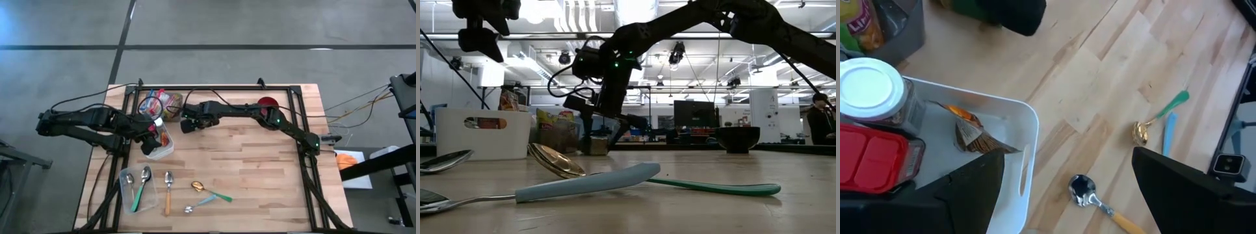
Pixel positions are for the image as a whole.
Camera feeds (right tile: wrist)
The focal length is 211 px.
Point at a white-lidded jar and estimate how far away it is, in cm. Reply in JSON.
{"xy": [869, 88], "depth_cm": 14.8}
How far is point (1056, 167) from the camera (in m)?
0.31
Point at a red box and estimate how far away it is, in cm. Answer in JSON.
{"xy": [872, 159], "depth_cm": 16.3}
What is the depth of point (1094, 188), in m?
0.32
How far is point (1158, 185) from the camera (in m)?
0.09
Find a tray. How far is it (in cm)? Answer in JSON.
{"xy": [1028, 130], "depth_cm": 23.8}
